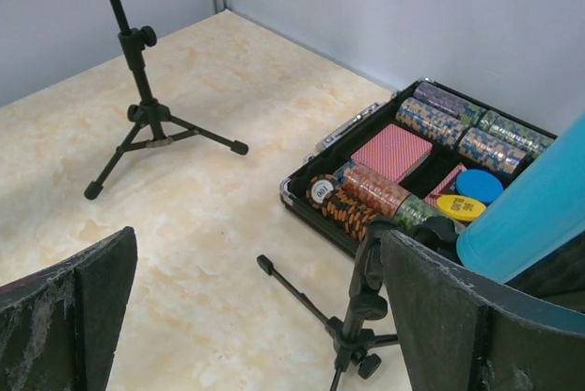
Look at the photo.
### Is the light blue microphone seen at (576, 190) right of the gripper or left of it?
right

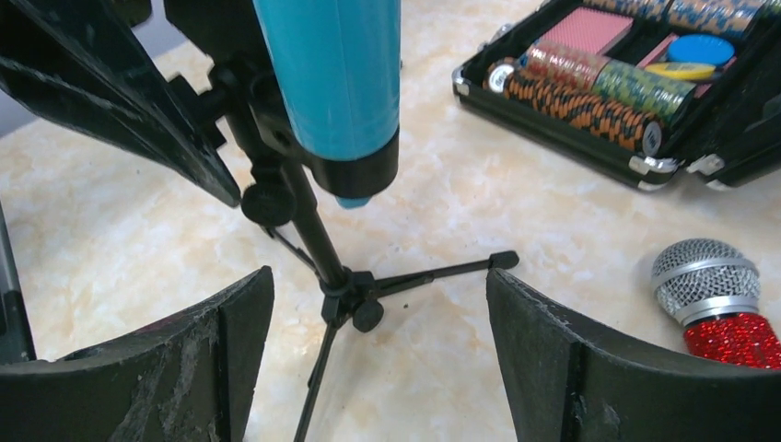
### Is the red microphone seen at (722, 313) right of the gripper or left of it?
right

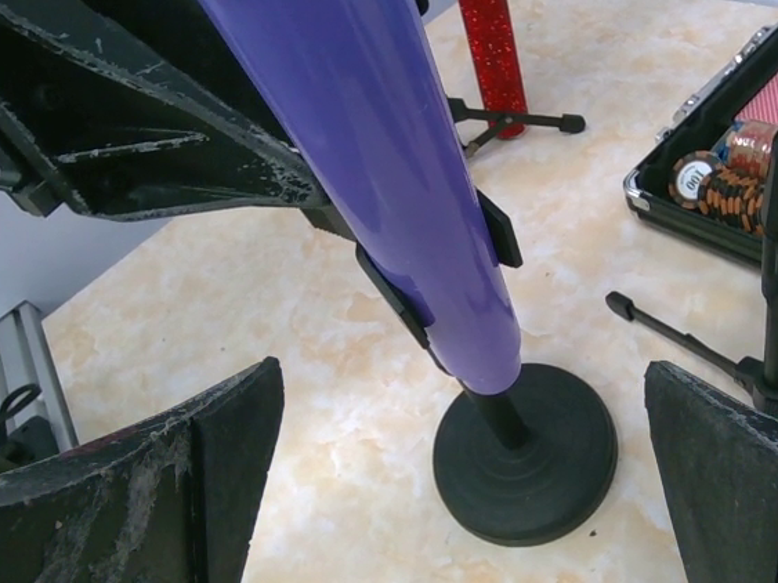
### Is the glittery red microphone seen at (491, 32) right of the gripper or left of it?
right

